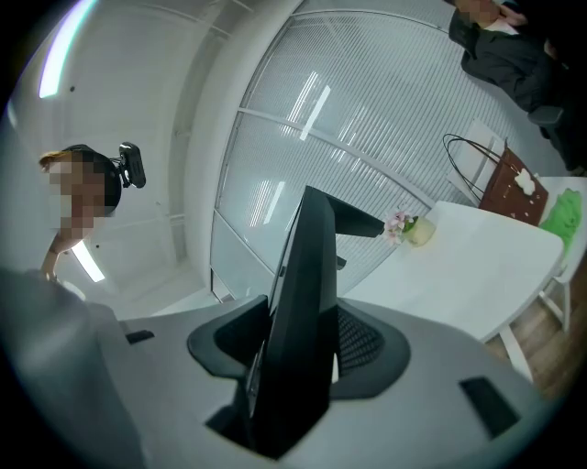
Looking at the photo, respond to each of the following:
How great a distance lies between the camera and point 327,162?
28.29 inches

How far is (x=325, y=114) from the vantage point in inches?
25.12

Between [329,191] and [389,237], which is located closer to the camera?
[389,237]

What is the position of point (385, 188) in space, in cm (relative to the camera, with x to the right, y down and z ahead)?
(43.4, -21.1, 60.1)

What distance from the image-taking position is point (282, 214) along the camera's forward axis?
0.96m

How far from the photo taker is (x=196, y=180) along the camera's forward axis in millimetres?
1535

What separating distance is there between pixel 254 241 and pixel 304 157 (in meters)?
0.79

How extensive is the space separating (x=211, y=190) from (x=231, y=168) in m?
0.42

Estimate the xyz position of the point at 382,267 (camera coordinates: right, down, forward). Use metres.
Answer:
(0.428, 0.180, 0.620)

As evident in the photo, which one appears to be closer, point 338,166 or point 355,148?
point 355,148

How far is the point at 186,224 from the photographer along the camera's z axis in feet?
7.00

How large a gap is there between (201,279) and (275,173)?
2.75 meters

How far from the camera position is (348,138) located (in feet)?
2.02

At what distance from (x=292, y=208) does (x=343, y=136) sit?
52.2 centimetres

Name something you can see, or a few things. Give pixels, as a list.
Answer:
- table [477,265]
- telephone [306,302]

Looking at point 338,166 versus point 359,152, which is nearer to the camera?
point 359,152

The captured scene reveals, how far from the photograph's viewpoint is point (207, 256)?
6.001 ft

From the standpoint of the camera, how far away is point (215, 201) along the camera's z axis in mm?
1357
